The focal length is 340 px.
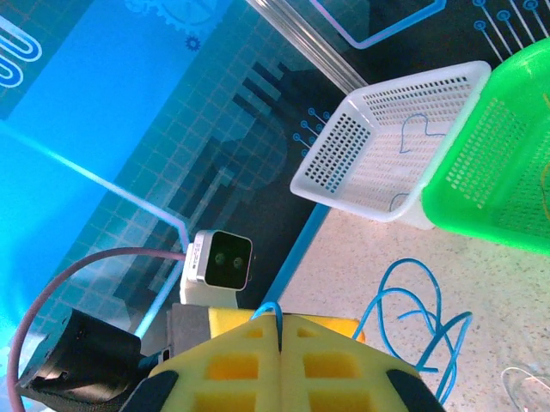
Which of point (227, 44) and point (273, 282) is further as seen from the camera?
point (273, 282)

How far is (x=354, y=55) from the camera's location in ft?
2.49

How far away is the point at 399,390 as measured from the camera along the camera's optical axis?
5.7 centimetres

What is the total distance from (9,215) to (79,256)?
0.427 ft

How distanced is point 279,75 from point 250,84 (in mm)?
76

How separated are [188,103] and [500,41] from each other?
56.3 centimetres

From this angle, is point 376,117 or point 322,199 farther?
point 376,117

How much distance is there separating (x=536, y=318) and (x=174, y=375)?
0.41 metres

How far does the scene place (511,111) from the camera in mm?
439

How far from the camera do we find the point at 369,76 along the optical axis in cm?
79.8

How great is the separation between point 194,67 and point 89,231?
381 millimetres

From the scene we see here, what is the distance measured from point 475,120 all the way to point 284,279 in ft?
1.61

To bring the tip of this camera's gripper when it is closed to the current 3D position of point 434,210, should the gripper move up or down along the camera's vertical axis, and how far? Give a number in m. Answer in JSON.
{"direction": "up", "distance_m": 0.033}

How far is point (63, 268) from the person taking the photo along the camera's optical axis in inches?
24.22

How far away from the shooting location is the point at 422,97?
58.4 centimetres

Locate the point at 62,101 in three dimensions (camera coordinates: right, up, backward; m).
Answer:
(-0.378, 0.191, -0.589)

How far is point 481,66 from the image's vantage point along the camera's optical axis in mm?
450

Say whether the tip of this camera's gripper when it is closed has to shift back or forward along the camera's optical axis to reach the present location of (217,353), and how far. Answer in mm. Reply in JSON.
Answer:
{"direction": "back", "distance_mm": 22}

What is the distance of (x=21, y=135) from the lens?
1.867 feet

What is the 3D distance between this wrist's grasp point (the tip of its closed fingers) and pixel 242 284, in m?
0.17

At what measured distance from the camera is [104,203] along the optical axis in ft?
2.08

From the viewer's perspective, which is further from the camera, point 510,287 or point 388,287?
point 388,287

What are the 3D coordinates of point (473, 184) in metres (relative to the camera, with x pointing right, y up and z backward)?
(0.258, 0.032, -0.435)

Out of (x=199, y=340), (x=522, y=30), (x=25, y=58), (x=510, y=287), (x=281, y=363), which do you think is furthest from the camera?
(x=25, y=58)

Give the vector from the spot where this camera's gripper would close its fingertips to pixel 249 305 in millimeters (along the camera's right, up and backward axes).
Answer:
(-63, -188, -690)

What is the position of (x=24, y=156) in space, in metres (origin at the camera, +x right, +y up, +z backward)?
(-0.434, 0.091, -0.574)

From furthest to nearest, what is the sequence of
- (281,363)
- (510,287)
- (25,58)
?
1. (25,58)
2. (510,287)
3. (281,363)
